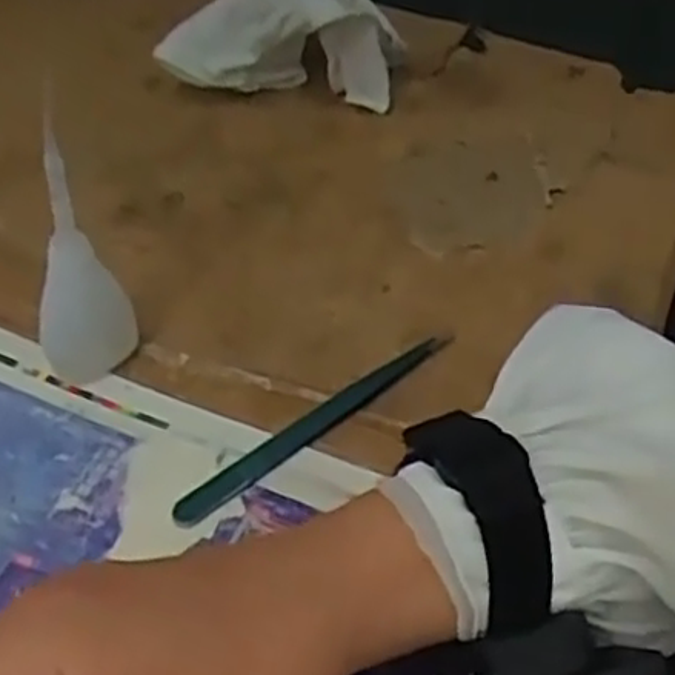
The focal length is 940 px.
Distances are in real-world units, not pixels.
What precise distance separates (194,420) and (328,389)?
52 mm

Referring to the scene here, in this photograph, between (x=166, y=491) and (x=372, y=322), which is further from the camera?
(x=372, y=322)

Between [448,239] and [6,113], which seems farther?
[6,113]

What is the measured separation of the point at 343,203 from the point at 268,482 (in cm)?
15.5

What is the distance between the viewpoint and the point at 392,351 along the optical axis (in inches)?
15.18

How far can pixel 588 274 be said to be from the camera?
417 mm

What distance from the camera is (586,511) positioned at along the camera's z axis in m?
0.266

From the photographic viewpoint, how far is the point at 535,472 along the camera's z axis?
273 millimetres

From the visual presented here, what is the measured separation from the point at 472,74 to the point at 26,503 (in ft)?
1.053

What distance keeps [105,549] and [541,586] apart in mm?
151

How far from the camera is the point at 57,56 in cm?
50.3

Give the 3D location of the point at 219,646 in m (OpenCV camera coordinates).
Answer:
(-0.026, 0.070, 0.220)

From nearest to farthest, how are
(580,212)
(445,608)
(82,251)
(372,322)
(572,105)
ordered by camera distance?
(445,608) < (82,251) < (372,322) < (580,212) < (572,105)

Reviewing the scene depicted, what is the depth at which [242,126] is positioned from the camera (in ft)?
1.567

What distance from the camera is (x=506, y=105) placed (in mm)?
495

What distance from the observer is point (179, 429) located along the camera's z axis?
1.192 ft

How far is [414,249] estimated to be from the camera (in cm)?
42.4

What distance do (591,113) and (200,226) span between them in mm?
219

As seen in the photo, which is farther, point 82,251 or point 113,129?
point 113,129

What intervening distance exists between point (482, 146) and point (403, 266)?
0.322ft

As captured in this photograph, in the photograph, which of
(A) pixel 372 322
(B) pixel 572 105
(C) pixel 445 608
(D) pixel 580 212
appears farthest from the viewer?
(B) pixel 572 105

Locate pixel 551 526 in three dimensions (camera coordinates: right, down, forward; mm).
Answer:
(61, 54, 267)

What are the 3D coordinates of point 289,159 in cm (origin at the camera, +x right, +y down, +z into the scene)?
(-2.3, -8.7, 46.2)
